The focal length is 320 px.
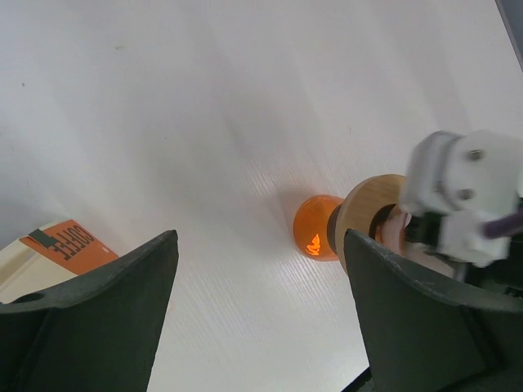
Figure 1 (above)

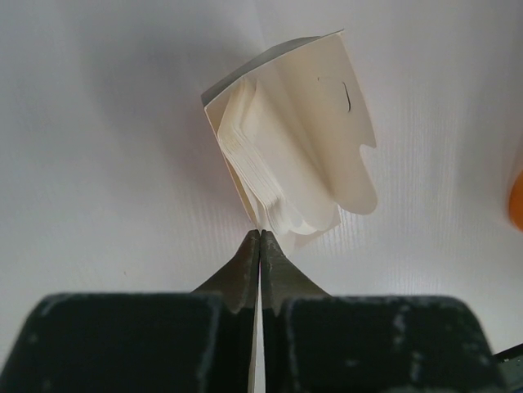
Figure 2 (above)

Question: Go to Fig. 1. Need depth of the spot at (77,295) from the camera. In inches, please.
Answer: Depth: 3.0 in.

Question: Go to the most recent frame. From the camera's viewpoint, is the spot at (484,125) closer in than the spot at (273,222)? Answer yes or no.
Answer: no

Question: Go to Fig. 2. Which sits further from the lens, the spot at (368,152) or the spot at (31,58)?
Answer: The more distant is the spot at (368,152).

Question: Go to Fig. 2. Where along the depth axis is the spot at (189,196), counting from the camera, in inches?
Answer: It's 9.4 in away.

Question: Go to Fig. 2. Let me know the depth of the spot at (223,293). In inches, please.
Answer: Depth: 3.1 in.

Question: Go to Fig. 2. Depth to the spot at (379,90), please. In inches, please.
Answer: I'd say 10.0 in.

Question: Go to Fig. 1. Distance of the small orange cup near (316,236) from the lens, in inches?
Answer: Depth: 15.6 in.

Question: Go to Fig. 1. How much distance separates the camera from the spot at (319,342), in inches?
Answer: 17.0 in or so.

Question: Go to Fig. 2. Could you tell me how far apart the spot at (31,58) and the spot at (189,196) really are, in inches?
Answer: approx 5.0 in

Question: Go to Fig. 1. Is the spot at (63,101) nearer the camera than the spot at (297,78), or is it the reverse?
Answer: Going with the spot at (63,101).

